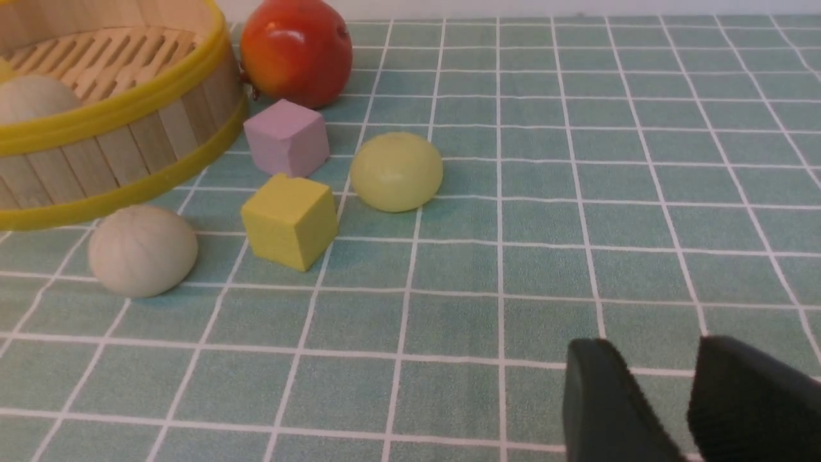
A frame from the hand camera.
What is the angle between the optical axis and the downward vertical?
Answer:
approx. 46°
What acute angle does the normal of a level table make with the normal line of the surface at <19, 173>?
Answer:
approx. 89°
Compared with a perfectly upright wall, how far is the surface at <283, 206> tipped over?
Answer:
approx. 89°
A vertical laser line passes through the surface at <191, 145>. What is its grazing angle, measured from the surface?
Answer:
approx. 3°
